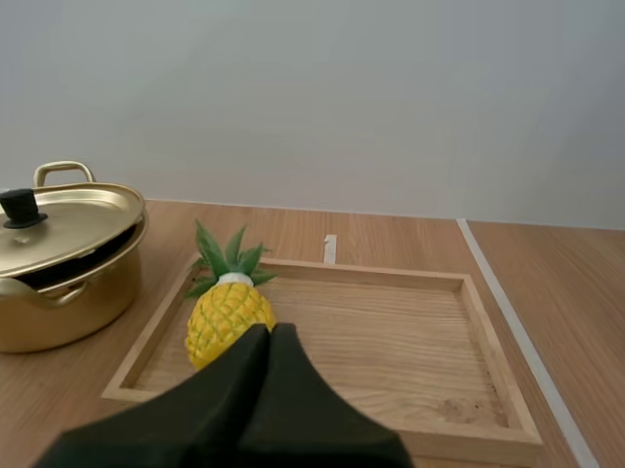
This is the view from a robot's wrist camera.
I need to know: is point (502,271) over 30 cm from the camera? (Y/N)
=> Y
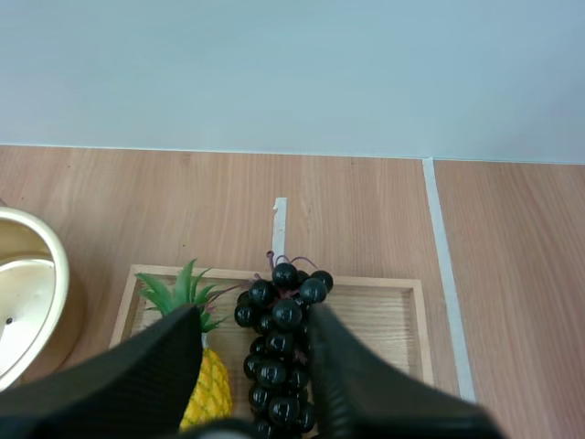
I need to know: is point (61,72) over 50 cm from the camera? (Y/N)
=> N
